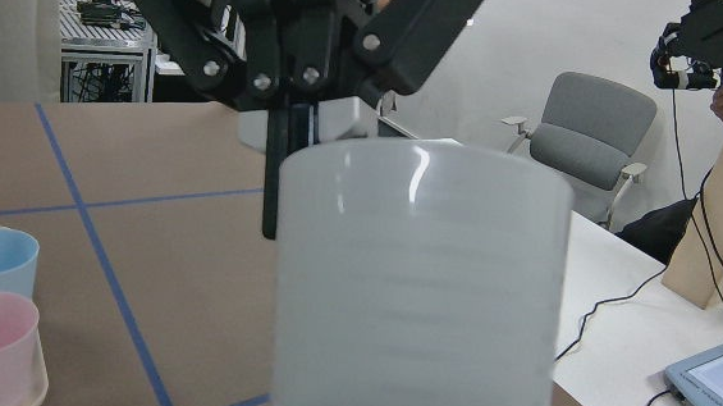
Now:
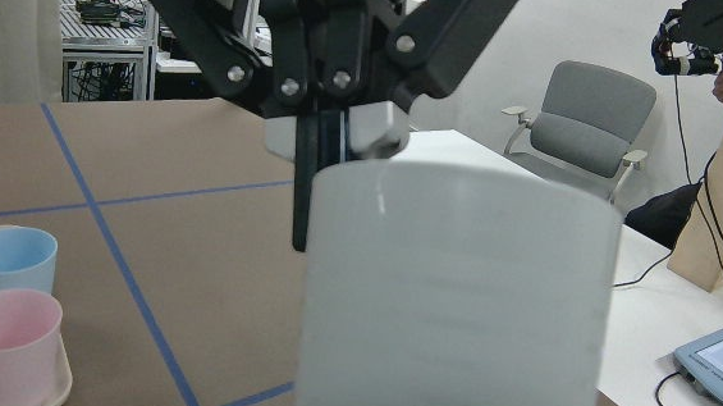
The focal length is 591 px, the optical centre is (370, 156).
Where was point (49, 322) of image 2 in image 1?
[25, 326]
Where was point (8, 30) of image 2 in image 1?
[7, 29]
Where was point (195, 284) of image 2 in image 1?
[179, 290]
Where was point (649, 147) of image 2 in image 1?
[648, 161]
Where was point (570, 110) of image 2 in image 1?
[569, 122]
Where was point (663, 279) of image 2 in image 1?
[657, 295]
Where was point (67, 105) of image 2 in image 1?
[61, 105]
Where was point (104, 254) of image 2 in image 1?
[89, 257]
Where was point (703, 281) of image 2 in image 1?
[696, 297]
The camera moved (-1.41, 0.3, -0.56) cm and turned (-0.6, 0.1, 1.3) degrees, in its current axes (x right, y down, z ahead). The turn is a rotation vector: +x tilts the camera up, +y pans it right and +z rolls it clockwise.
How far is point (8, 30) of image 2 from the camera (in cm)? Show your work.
Match in image 1: (7, 29)
Lens distortion: small
With the camera's turn undone = (7, 29) rotated by (0.6, -0.1, -1.3) degrees = (2, 31)
Disparity in x = 2 - 8 = -6 px, too small to triangulate
Depth: about 148.8 cm
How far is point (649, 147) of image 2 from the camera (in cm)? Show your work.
Match in image 1: (648, 161)
Lens distortion: small
With the camera's turn undone = (648, 161) rotated by (0.6, -0.1, -1.3) degrees = (647, 149)
Disparity in x = 647 - 649 = -2 px, too small to triangulate
Depth: about 250.8 cm
